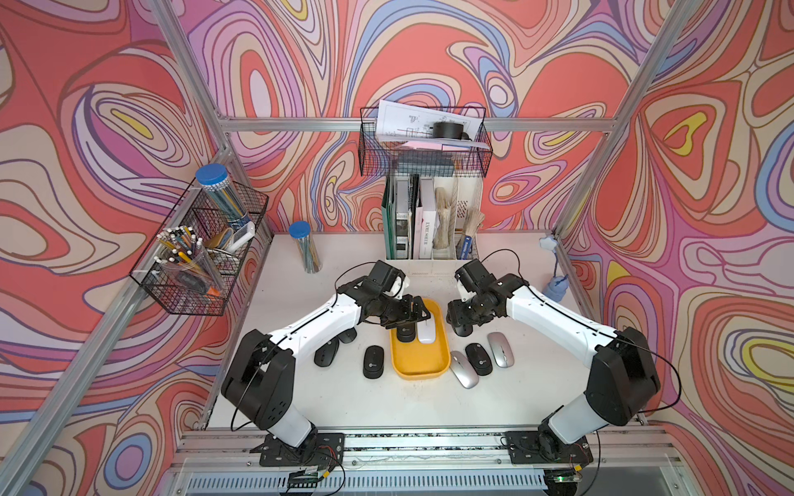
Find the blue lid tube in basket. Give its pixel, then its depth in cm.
(214, 179), 70.6 cm
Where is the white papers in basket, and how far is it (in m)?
(394, 120), 0.869 m
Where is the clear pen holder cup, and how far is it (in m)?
(182, 252), 0.581 m
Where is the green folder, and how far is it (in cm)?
(389, 208), 88.3 cm
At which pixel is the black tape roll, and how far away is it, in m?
(441, 130), 0.840 m
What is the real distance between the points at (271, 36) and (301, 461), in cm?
101.8
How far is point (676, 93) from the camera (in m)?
0.729
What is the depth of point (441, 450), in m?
0.760
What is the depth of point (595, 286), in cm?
104.1
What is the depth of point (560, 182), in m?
1.102
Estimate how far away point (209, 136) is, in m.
0.891
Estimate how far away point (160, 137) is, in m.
0.709
